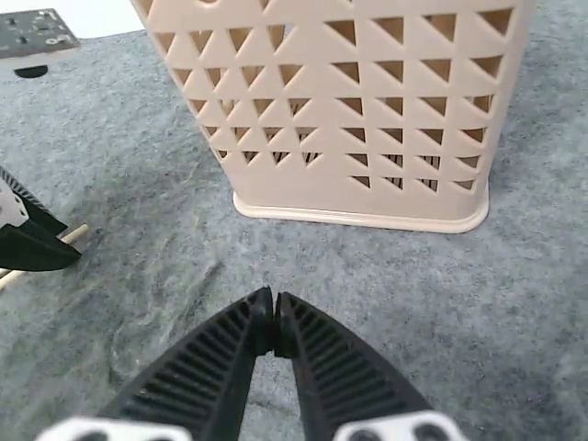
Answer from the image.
Input: Compare the surface at (x=553, y=226) with the basket seen at (x=349, y=110): which one is closer to the camera? Reply in plain English.
Output: Measured from the camera, the closer of the surface at (x=553, y=226) and the basket seen at (x=349, y=110) is the basket seen at (x=349, y=110).
Input: Is the surface at (x=184, y=219) or is the surface at (x=344, y=312) the farther one from the camera? Reply in plain English.
Output: Seen from the camera, of the surface at (x=184, y=219) and the surface at (x=344, y=312) the further one is the surface at (x=184, y=219).
Input: Distance of the surface at (x=174, y=90) from the lens (centimetres)? Reply in plain English.
Output: Measured from the camera, the surface at (x=174, y=90) is 31.9 cm away.
Input: the depth at the surface at (x=299, y=215) (centimetres)? Reply in plain English.
Output: The image puts the surface at (x=299, y=215) at a depth of 22.7 cm.
Input: What depth does the camera see the surface at (x=123, y=263) at (centimetres)? Reply in plain English.
Output: Relative to the camera, the surface at (x=123, y=263) sits at a depth of 23.3 cm.
Input: Next, the distance between the basket seen at (x=349, y=110) and the surface at (x=553, y=226). Report lengths in centimetres. Reply in plain English.
Output: The segment joining the basket seen at (x=349, y=110) and the surface at (x=553, y=226) has a length of 11.8 cm.
